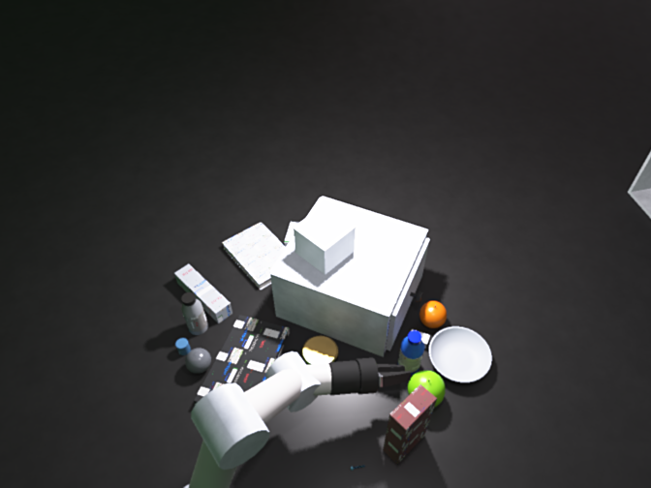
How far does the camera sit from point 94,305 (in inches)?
53.76

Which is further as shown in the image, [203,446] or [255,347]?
[255,347]

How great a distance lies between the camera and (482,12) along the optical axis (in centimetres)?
248.4

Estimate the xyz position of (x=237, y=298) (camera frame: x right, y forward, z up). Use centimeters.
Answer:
(-22.5, 137.3, -14.2)

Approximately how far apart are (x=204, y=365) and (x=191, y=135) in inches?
36.33

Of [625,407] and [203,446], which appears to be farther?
[625,407]

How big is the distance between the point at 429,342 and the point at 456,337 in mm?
68

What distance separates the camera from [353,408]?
3.832 ft

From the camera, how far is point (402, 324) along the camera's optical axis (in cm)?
131.1

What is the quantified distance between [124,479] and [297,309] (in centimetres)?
49.5

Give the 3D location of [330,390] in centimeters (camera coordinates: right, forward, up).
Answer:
(1.1, 103.8, -29.0)

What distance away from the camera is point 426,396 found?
0.991 m

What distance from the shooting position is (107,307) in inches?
53.58

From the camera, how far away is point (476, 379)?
1.172m

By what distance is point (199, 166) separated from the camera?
5.660 feet

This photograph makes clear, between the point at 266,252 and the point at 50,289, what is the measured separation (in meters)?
0.554

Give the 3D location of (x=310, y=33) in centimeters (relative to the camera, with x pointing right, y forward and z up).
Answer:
(-6.5, 232.5, 93.0)

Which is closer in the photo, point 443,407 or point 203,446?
point 203,446

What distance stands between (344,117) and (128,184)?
76.6 centimetres

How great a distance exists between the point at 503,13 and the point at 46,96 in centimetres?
202.1

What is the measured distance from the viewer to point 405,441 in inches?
39.45
